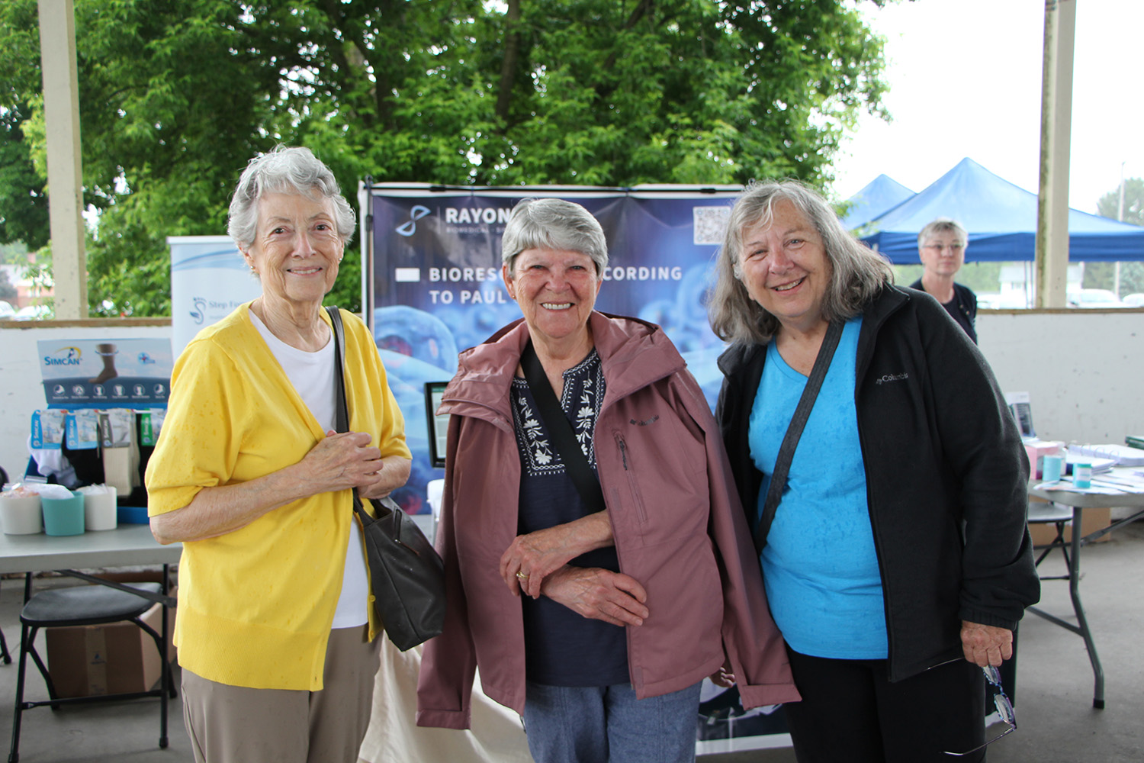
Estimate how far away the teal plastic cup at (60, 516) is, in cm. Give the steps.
Opposite edges: (75, 492), (75, 535)
Actual span ≈ 14.9 cm
Apparent span = 535 - 492 = 43 px
Focal length ≈ 750 px
Distance = focal length · actual span / apparent span = 750 · 14.9 / 43 = 259.9 cm
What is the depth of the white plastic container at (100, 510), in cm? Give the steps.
Opposite edges: (96, 484), (96, 531)
Actual span ≈ 16.6 cm
Apparent span = 531 - 484 = 47 px
Distance = focal length · actual span / apparent span = 750 · 16.6 / 47 = 264.9 cm
